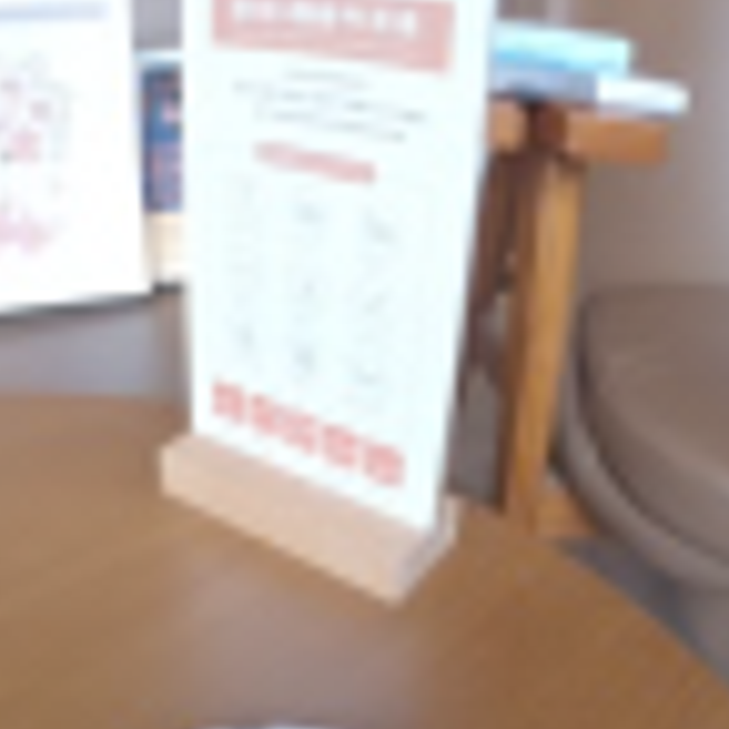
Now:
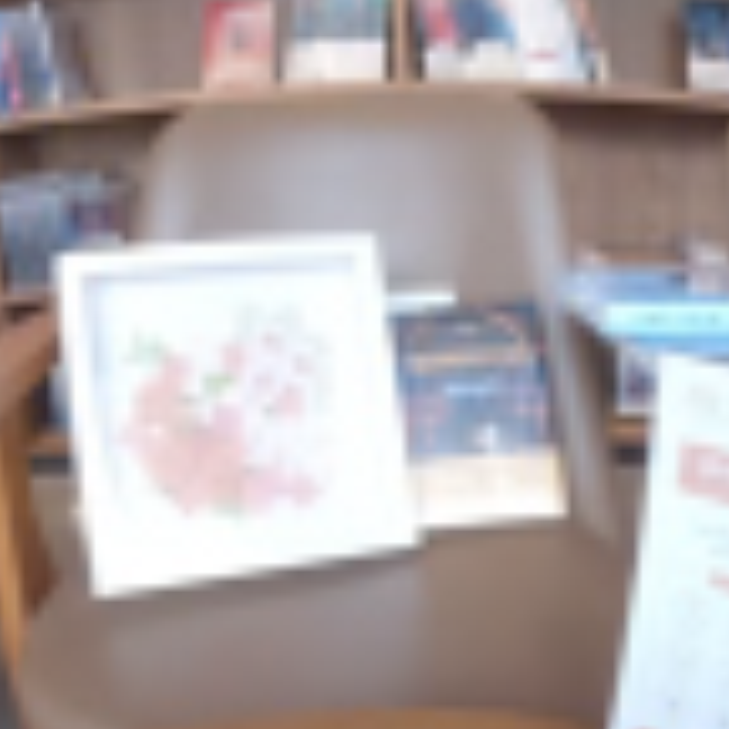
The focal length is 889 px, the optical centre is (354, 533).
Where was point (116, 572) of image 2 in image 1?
out of view
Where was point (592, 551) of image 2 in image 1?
hidden
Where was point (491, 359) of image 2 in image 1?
hidden
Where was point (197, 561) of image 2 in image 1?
out of view
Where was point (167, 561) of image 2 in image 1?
out of view
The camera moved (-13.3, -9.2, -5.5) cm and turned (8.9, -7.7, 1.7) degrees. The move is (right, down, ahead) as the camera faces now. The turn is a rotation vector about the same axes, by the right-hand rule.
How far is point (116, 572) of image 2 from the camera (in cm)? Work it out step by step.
In image 1: out of view, so can't triangulate
Depth ~ 71.6 cm
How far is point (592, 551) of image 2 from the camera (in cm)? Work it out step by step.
In image 1: hidden, so can't triangulate
Depth ~ 76.9 cm
